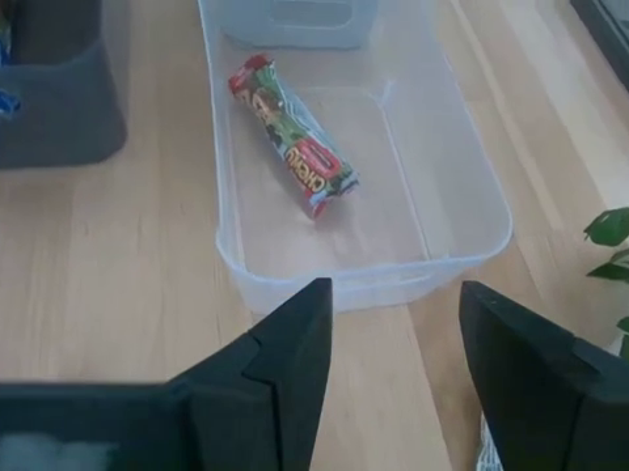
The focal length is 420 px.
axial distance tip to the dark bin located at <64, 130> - 13.7 centimetres
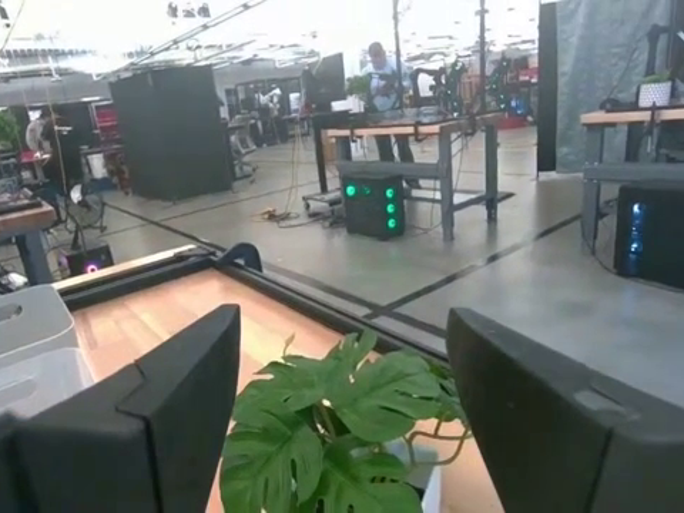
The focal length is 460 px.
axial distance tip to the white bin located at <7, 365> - 23.6 centimetres
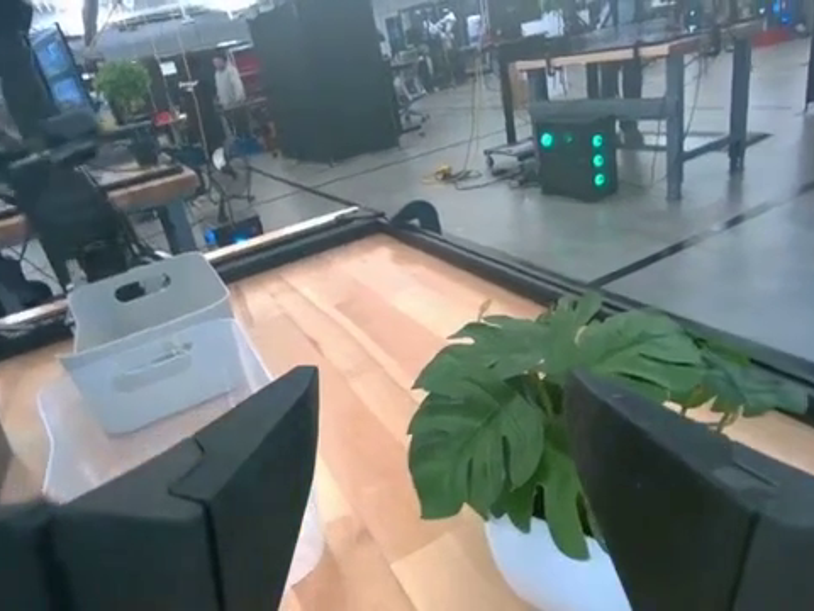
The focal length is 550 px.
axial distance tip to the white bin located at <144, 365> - 27.1 centimetres
